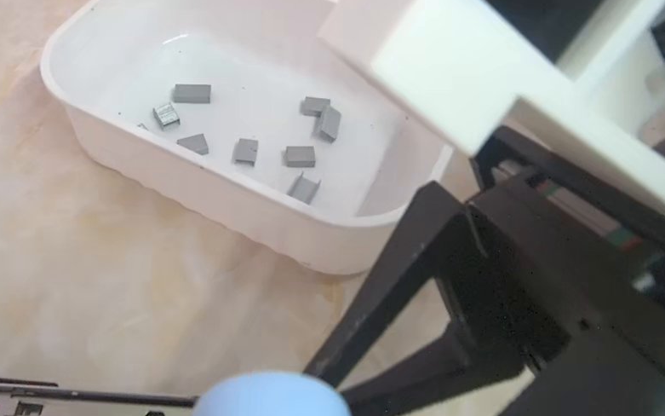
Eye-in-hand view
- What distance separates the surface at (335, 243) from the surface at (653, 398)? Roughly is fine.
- roughly 8 in
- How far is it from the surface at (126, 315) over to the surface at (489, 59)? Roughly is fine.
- roughly 10 in
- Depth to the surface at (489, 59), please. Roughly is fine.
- roughly 4 in
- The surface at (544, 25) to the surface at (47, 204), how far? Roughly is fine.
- roughly 13 in
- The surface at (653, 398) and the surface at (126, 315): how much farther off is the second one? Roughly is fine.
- roughly 8 in
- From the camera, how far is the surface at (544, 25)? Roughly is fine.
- roughly 4 in
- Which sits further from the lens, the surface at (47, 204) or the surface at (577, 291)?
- the surface at (47, 204)
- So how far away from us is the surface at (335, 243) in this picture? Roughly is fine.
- roughly 12 in
